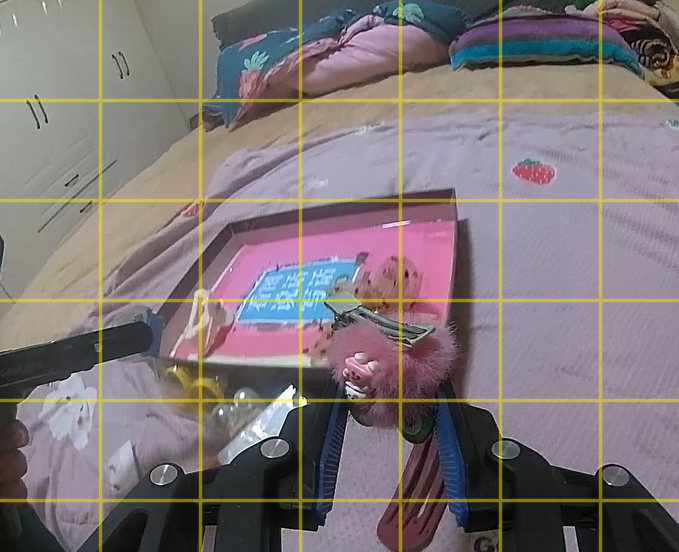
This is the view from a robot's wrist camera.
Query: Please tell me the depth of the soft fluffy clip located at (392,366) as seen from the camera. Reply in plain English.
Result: Approximately 9.9 cm.
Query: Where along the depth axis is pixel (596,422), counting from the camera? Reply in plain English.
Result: 17.2 cm from the camera.
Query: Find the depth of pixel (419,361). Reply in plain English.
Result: 10.0 cm or so.
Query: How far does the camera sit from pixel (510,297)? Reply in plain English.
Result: About 27.6 cm.
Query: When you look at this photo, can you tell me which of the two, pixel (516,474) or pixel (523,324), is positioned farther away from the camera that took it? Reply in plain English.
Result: I'd go with pixel (523,324).
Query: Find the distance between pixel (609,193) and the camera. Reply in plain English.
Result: Roughly 32.4 cm from the viewpoint.
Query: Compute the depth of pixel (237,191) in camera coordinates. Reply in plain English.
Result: That's 66.0 cm.
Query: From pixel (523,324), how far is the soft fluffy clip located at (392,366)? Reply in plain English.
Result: The distance is about 19.7 cm.
